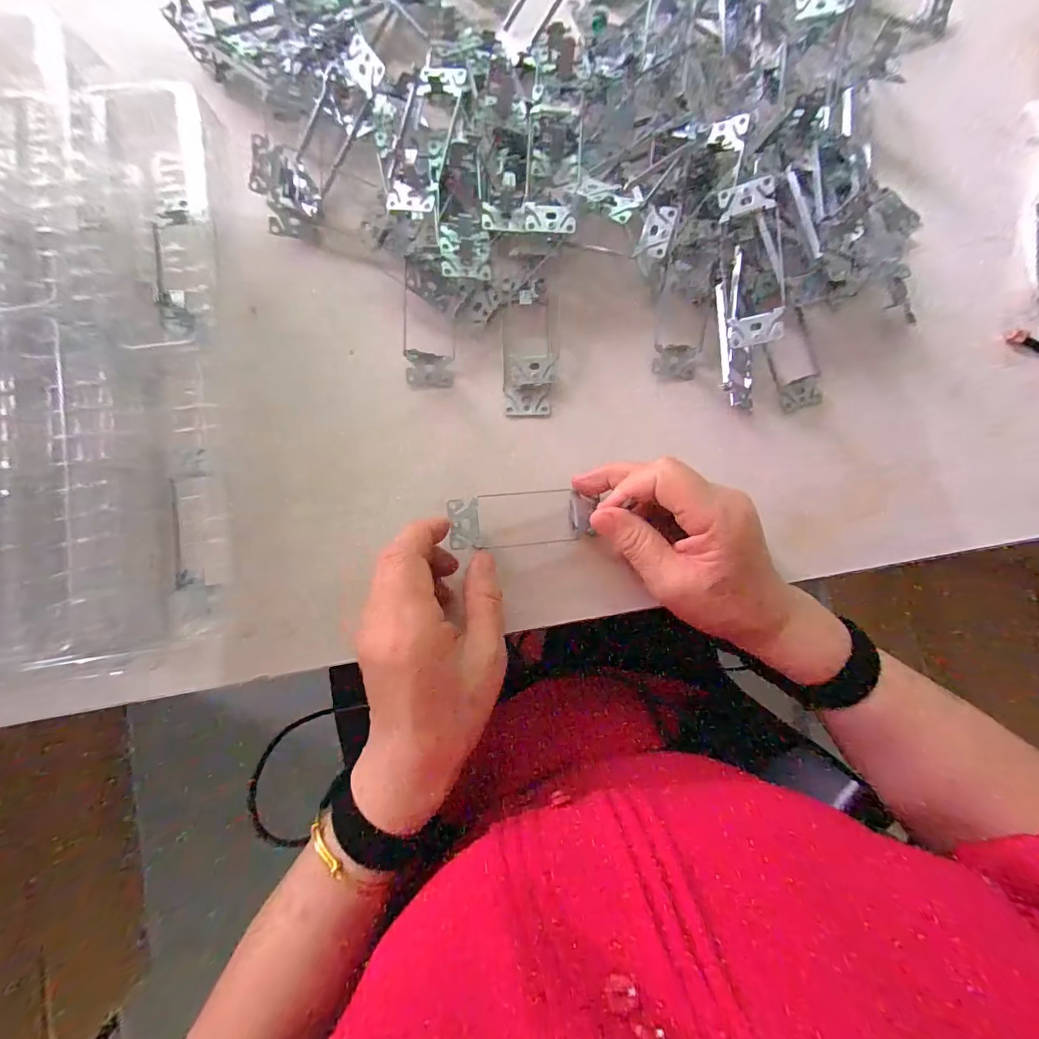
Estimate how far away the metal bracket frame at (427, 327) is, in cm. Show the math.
Edge pixels: (408, 258), (414, 389)
Actual size ≈ 9.3 cm
Size in pixels = √((414 − 408)² + (389 − 258)²) = 131 px
Focal length ≈ 450 px
Depth = focal length × actual size / size in pixels = 450 × 9.3 / 131 = 31.9 cm
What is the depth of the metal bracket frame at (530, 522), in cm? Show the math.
Edge pixels: (446, 518), (596, 507)
Actual size ≈ 10.2 cm
Size in pixels = √((596 − 446)² + (518 − 507)²) = 150 px
Depth = focal length × actual size / size in pixels = 450 × 10.2 / 150 = 30.6 cm
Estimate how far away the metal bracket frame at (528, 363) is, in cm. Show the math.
Edge pixels: (541, 293), (544, 418)
Actual size ≈ 9.0 cm
Size in pixels = √((544 − 541)² + (418 − 293)²) = 125 px
Depth = focal length × actual size / size in pixels = 450 × 9.0 / 125 = 32.4 cm
